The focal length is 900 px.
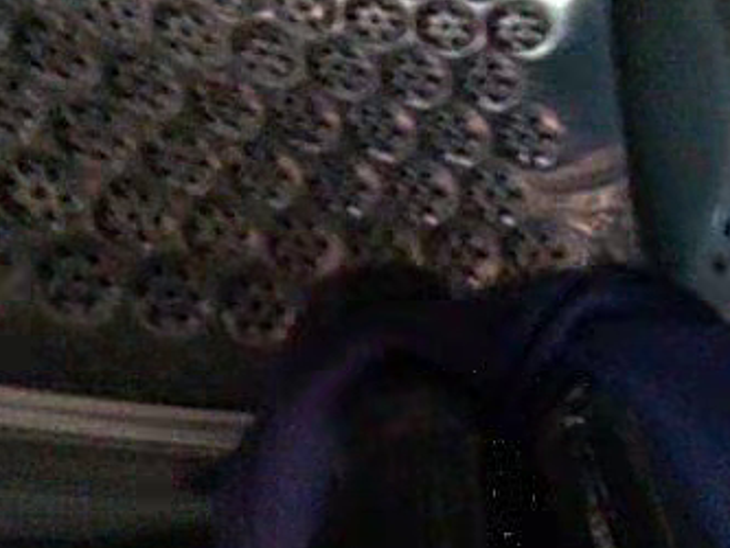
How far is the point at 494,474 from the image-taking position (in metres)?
0.076

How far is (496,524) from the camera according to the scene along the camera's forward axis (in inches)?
2.80

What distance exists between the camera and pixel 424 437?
73 millimetres

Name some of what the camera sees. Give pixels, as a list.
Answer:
- perforated drum [110,95]

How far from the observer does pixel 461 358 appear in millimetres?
92

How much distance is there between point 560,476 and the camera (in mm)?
73

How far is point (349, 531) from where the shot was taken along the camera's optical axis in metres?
0.065

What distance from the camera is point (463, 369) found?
0.090 metres

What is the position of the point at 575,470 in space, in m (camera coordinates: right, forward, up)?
(0.018, 0.073, -0.017)

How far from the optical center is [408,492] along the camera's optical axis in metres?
0.067

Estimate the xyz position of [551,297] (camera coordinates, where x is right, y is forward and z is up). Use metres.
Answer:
(0.020, 0.095, -0.003)

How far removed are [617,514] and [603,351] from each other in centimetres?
2.7
